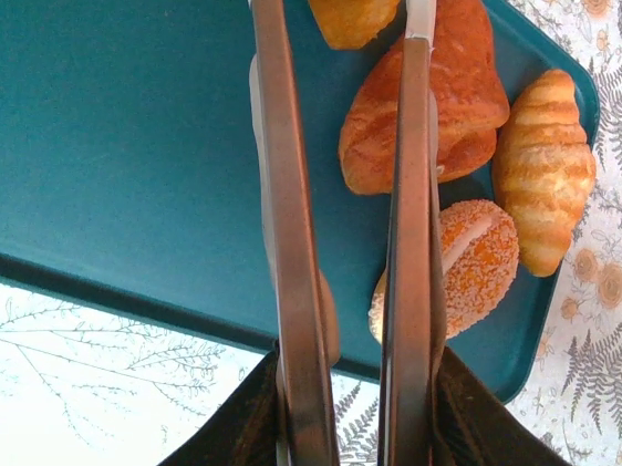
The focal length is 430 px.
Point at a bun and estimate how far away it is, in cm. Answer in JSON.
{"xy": [479, 238], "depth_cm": 23.8}
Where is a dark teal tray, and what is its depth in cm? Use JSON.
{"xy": [125, 176], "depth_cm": 20.6}
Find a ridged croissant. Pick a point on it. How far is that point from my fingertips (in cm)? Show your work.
Where the fingertips would meet: pixel (355, 369), depth ≈ 9.6 cm
Ridged croissant: pixel (542, 159), depth ≈ 27.3 cm
Ahead = object depth - fingertip depth = 27.3 - 9.6 = 17.7 cm
Right of the fingertips ≈ 12.3 cm
Down from the fingertips ≈ -7.4 cm
Total distance = √(ahead² + right² + down²) = √(17.7² + 12.3² + (-7.4)²) = 22.8 cm
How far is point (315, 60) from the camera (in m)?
0.246
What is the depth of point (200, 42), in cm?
21.9
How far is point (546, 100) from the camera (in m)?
0.287
